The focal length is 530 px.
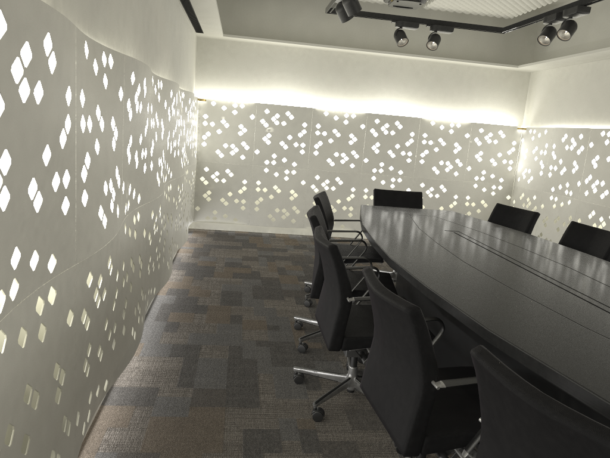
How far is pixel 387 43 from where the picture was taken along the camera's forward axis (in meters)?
5.71

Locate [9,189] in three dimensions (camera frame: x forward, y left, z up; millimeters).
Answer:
(1056, 590, 78)

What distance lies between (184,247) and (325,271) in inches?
117

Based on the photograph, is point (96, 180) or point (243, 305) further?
point (243, 305)

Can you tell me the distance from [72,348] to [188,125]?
3.23m

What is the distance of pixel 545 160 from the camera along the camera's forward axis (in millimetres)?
5436

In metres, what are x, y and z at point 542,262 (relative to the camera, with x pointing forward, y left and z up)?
(2.55, -1.15, -0.16)

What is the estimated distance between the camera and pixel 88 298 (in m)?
1.65

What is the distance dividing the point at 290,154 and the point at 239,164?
55 centimetres

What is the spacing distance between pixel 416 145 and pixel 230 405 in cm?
422

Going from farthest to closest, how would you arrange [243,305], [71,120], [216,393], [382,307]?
[243,305] → [216,393] → [382,307] → [71,120]

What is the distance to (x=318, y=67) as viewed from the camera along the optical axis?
18.6 ft

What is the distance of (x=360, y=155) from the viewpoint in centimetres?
577

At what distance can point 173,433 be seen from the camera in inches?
80.2

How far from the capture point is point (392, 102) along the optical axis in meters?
5.84

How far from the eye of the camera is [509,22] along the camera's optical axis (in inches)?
229

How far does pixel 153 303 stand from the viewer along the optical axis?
3431mm

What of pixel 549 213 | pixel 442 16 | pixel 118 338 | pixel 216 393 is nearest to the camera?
pixel 118 338

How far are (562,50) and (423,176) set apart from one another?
186 cm

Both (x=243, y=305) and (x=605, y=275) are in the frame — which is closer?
(x=605, y=275)

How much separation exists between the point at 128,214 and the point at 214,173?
3.32 meters

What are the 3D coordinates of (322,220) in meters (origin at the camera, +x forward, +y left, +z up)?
(3.10, -0.10, 0.05)

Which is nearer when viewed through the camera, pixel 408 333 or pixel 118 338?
pixel 408 333
